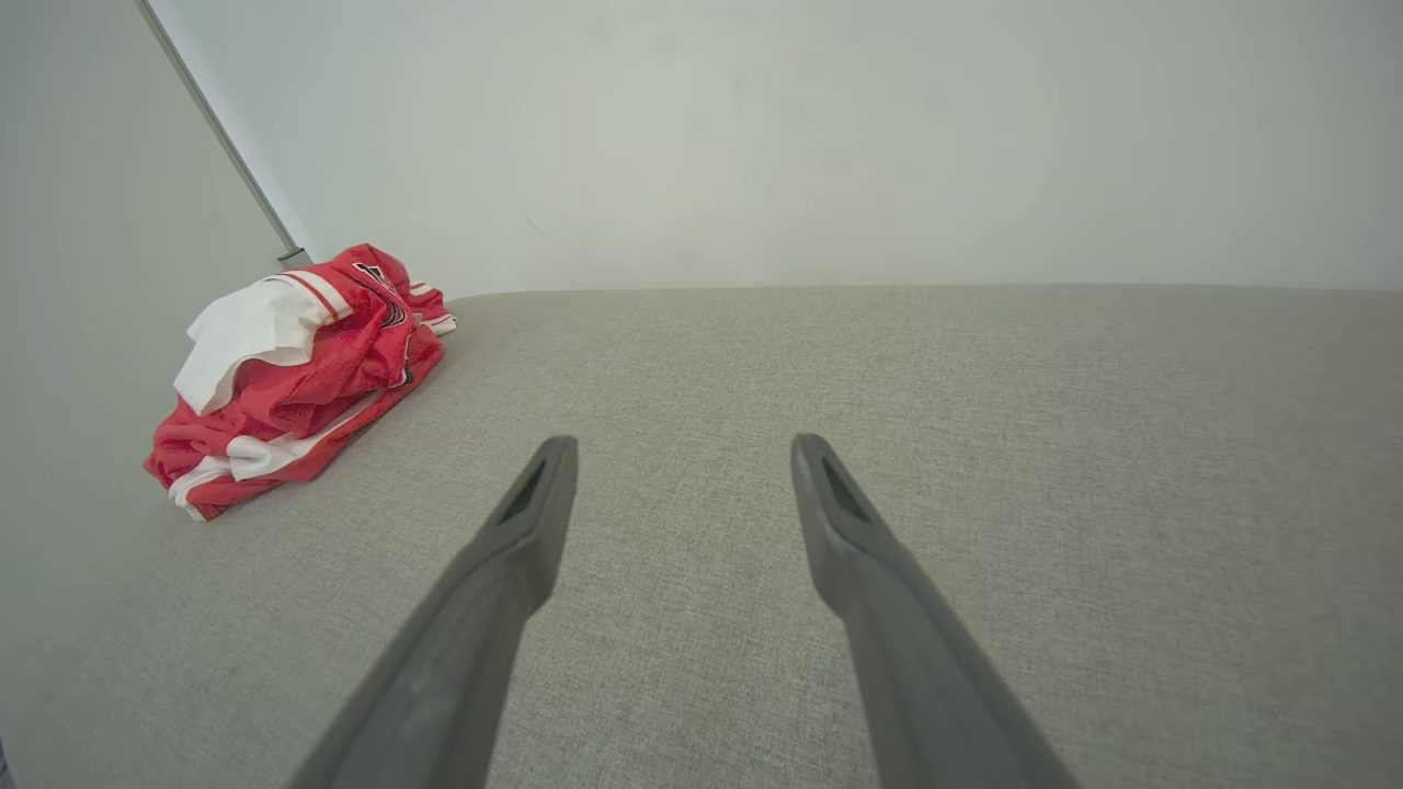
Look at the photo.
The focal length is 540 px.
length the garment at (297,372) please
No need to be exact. 8 in
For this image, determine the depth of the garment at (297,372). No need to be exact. 13 in
